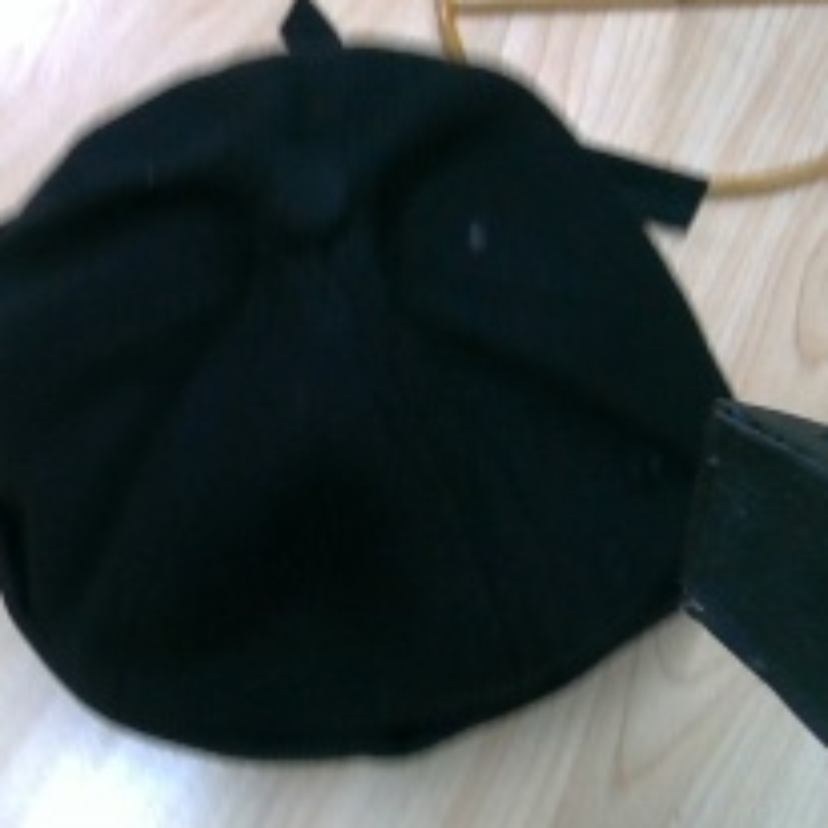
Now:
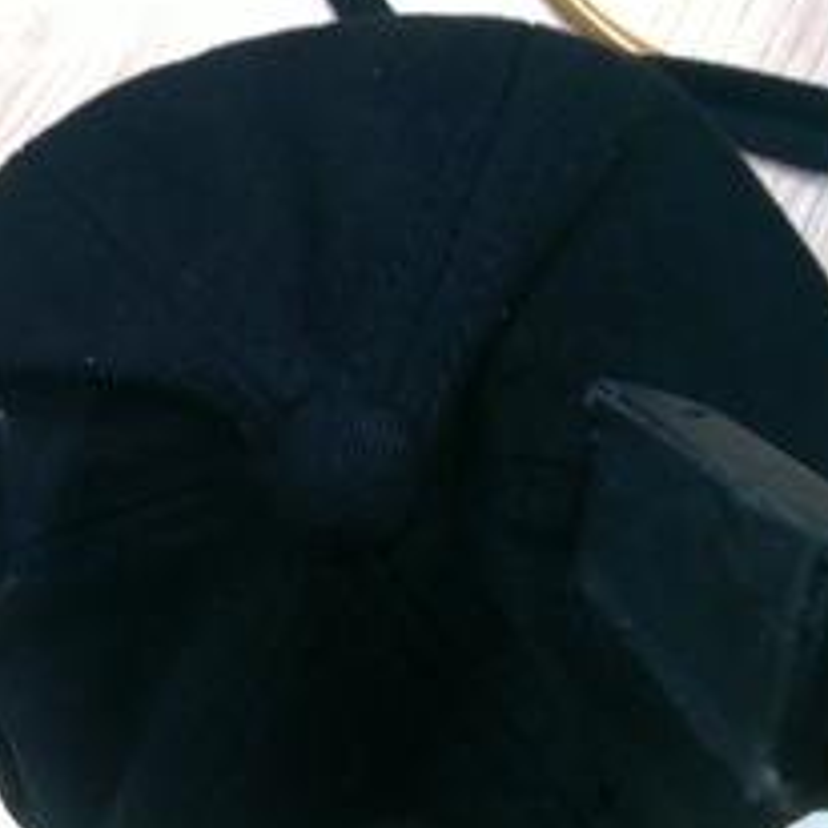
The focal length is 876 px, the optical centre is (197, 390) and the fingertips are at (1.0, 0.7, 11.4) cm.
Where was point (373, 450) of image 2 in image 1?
[324, 178]
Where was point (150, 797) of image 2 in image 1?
[147, 531]
